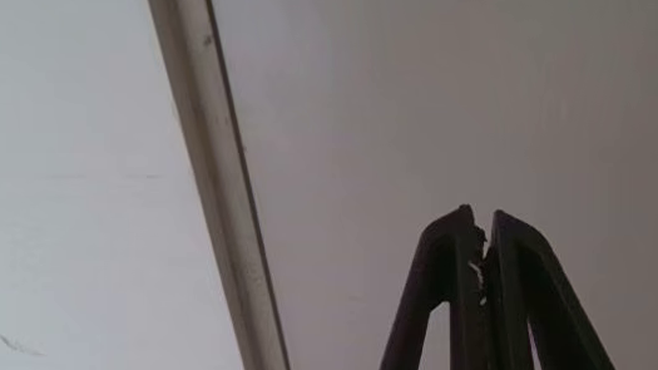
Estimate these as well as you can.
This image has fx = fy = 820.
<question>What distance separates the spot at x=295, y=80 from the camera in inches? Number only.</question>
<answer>25.2</answer>
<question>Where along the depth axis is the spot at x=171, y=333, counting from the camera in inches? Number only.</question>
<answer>30.6</answer>
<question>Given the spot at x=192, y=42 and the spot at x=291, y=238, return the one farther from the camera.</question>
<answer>spot at x=291, y=238</answer>
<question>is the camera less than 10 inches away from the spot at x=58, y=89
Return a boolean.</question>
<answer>false</answer>
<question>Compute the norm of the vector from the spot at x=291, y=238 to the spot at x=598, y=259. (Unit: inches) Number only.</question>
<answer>10.7</answer>
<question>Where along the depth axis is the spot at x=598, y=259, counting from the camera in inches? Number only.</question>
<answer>27.3</answer>
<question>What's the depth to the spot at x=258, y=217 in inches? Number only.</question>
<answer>28.4</answer>
